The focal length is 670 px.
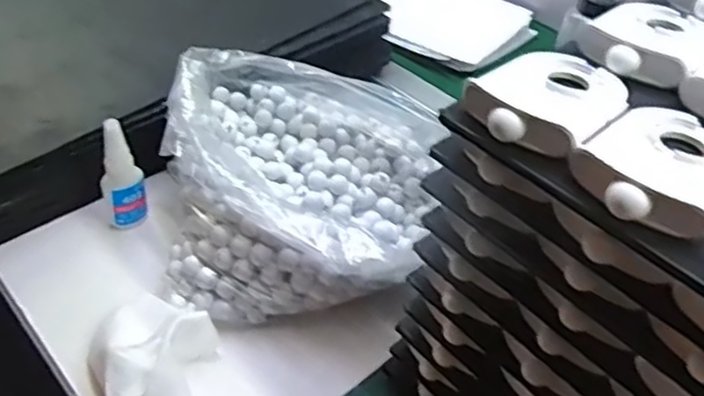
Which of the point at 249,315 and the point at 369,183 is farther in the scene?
the point at 369,183

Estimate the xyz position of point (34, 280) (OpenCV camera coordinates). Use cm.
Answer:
(-27.1, 7.1, 55.6)

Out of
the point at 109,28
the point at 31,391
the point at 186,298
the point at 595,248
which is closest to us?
the point at 595,248

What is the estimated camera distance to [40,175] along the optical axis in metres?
0.54

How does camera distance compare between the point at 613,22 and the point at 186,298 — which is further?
the point at 186,298

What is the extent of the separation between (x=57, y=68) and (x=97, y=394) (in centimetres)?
37.2

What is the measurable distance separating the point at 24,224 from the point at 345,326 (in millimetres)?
291

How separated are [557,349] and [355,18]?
1.551 feet

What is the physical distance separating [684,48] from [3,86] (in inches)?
21.87

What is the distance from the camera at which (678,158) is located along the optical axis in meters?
0.30

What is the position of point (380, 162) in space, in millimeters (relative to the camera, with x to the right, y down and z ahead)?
(24, -30, 581)

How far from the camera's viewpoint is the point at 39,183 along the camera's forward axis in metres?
0.54

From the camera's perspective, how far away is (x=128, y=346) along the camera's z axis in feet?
1.48

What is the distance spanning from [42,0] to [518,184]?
2.089 ft

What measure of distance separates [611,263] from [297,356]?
10.82 inches

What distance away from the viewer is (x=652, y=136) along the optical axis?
30.8 centimetres

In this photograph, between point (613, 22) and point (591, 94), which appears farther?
point (613, 22)

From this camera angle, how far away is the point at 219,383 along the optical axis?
474 mm

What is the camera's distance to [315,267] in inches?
18.92

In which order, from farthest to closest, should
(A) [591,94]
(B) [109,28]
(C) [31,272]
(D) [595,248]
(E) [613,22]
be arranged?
(B) [109,28], (C) [31,272], (E) [613,22], (A) [591,94], (D) [595,248]

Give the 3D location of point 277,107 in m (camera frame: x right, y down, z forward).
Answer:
(-0.069, -0.083, 0.609)

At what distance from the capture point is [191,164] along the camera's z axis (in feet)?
1.65

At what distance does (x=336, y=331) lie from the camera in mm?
518
